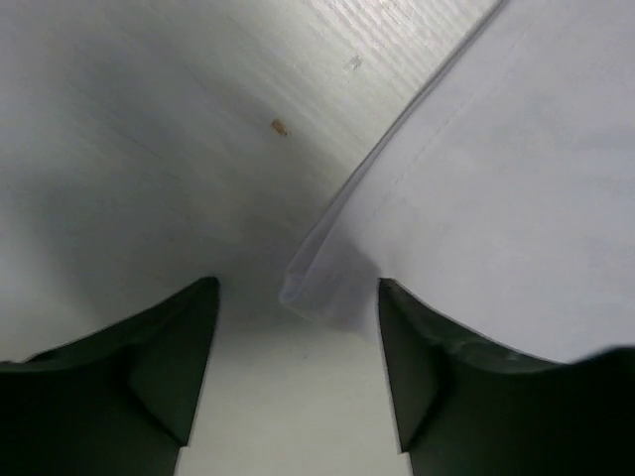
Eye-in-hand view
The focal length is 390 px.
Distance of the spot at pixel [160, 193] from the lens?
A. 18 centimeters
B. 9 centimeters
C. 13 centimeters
C
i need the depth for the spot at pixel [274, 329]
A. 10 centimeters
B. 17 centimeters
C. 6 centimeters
B
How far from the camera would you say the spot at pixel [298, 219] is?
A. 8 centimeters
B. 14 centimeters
B
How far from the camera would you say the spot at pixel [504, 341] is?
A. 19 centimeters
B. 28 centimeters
A
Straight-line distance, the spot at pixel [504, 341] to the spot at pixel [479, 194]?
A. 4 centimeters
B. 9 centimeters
B
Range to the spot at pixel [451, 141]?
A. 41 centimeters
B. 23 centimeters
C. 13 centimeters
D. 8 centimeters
C
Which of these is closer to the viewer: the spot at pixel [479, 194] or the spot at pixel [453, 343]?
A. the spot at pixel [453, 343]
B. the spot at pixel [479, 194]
A
